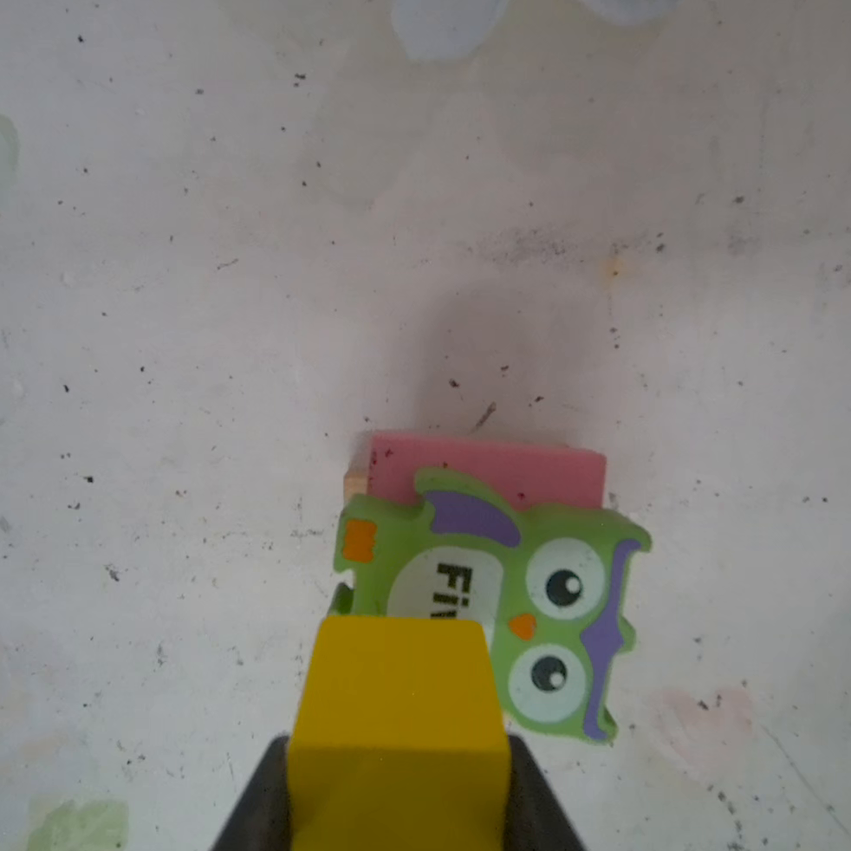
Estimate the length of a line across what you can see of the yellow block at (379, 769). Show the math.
Actual size ≈ 3.1 cm
Edge pixels: (287, 767), (510, 774)
Size in the image = √((510 - 287)² + (774 - 767)²) = 223 px
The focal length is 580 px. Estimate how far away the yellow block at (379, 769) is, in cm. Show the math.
Distance from the camera = focal length × actual size / size in the image = 580 × 3.1 / 223 = 8.1 cm
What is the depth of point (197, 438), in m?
0.19
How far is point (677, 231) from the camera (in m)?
0.18
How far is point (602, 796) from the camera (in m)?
0.20
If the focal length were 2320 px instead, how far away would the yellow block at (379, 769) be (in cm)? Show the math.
Distance from the camera = focal length × actual size / size in the image = 2320 × 3.1 / 223 = 32.3 cm
